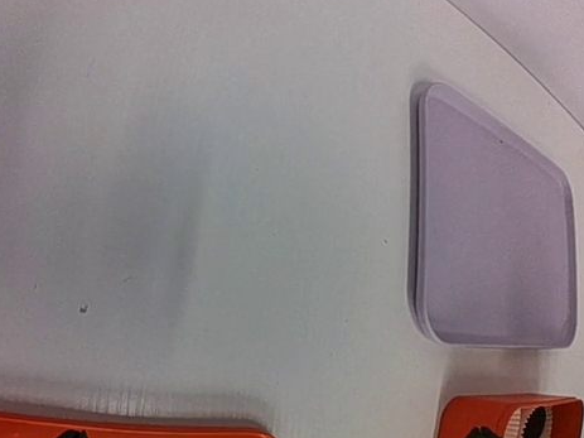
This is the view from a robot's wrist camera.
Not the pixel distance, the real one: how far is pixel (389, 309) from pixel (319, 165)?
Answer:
4.3 inches
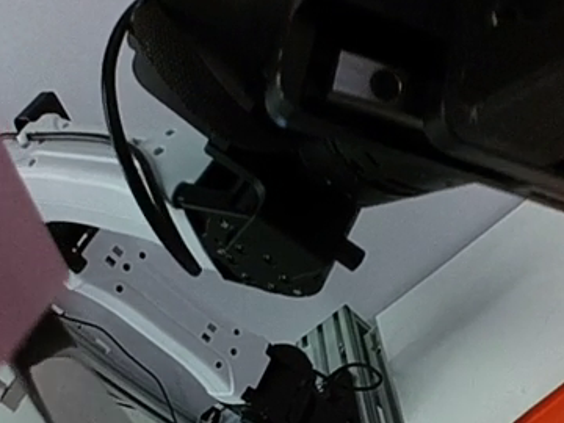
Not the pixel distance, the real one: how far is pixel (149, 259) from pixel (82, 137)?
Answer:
5.8 inches
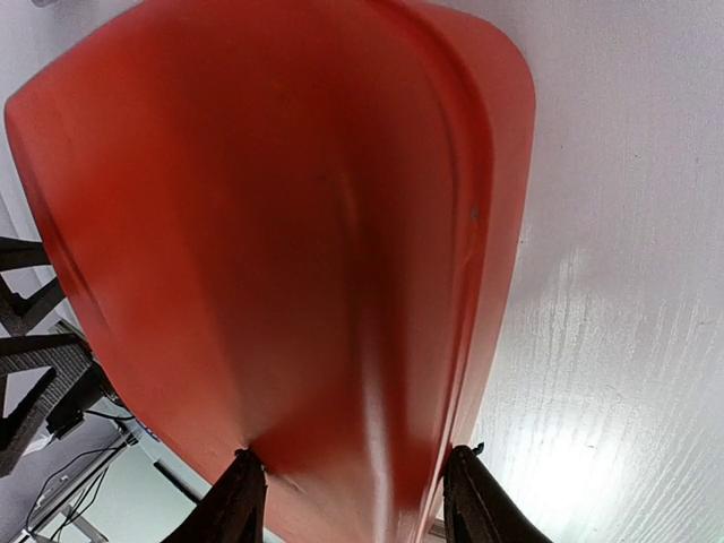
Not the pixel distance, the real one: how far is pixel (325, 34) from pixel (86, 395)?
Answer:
26.0 inches
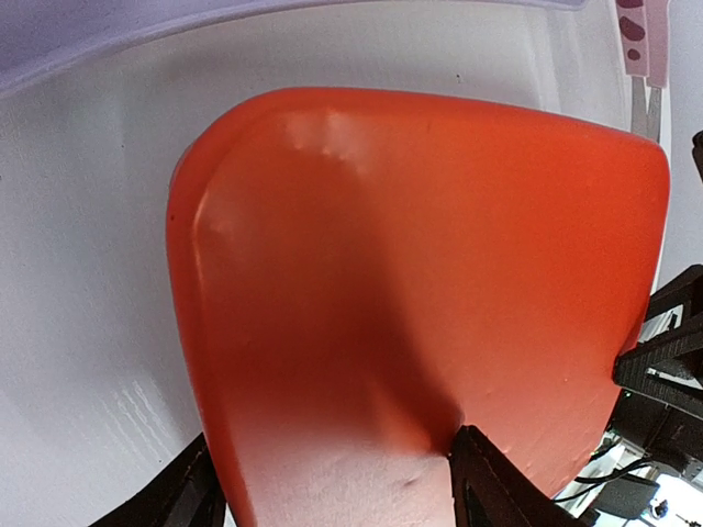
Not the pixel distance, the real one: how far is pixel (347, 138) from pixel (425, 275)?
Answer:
1.2 inches
